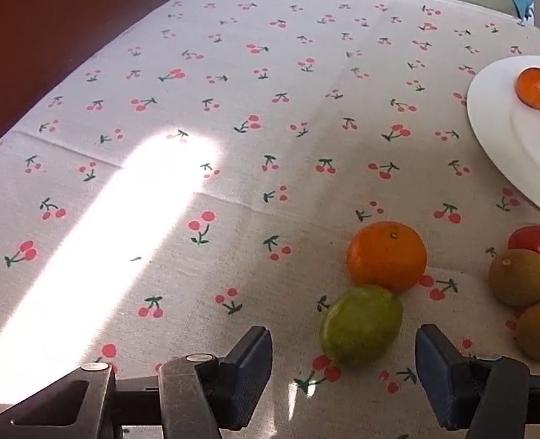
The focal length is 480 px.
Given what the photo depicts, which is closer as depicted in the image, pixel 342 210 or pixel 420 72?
pixel 342 210

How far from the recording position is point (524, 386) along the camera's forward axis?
0.081 metres

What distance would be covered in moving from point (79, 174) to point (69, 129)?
0.042 m

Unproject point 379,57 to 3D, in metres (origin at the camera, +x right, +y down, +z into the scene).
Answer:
(0.078, -0.120, 0.333)

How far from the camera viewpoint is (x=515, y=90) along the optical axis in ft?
0.953

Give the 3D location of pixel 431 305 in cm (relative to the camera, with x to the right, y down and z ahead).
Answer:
(6.9, 3.7, 19.7)

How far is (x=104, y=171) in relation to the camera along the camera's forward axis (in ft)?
0.825

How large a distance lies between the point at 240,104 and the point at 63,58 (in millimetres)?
146

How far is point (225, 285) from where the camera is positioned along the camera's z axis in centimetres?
20.7

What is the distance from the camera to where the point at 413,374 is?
0.579 ft

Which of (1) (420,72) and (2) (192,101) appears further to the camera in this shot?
(1) (420,72)

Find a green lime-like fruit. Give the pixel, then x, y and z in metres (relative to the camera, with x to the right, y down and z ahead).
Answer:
(361, 325), at (0.033, 0.039, 0.170)

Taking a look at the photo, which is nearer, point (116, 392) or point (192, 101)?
point (116, 392)

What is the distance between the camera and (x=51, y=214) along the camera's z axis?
0.764ft

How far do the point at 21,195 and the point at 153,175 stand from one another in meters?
0.078

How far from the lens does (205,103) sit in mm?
292

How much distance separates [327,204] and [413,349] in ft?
0.278

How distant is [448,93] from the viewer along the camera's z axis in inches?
11.94
